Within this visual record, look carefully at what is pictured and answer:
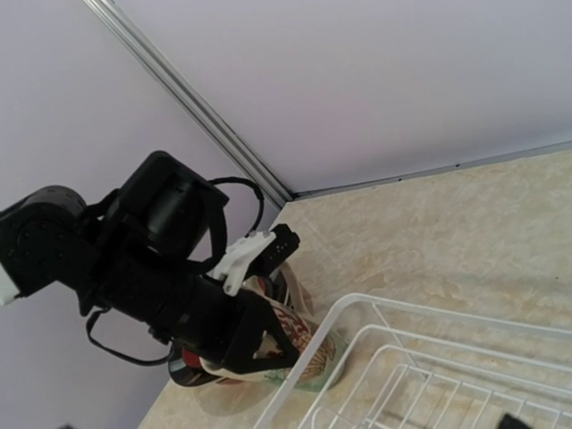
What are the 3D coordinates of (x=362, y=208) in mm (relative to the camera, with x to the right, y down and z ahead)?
(127, -10, 712)

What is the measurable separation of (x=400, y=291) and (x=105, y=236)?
13.64 inches

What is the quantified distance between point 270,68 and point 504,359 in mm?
540

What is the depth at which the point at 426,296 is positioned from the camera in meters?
0.49

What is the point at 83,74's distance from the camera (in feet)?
2.44

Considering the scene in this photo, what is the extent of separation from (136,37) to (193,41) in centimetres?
13.0

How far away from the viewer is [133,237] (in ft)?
1.08

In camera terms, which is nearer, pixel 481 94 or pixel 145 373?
pixel 481 94

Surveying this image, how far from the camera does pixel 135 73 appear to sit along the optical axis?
808mm

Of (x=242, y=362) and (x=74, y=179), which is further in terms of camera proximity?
(x=74, y=179)

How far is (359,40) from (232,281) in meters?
0.38

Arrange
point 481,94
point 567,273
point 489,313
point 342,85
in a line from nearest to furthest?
point 567,273 < point 489,313 < point 481,94 < point 342,85

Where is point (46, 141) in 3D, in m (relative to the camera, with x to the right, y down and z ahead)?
(-0.387, -0.120, 0.695)

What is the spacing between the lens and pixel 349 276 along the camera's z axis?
0.61 m

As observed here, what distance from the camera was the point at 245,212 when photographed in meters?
0.93

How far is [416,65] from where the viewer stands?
565 mm

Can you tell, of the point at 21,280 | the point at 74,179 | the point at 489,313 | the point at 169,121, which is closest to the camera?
the point at 21,280

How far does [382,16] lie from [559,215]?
0.31 m

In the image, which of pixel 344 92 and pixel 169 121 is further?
pixel 169 121

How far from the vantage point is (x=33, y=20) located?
694mm

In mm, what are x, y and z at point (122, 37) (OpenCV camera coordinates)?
(-293, -328, 785)

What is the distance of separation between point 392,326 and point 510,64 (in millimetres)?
337

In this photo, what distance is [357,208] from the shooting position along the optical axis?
28.47 inches
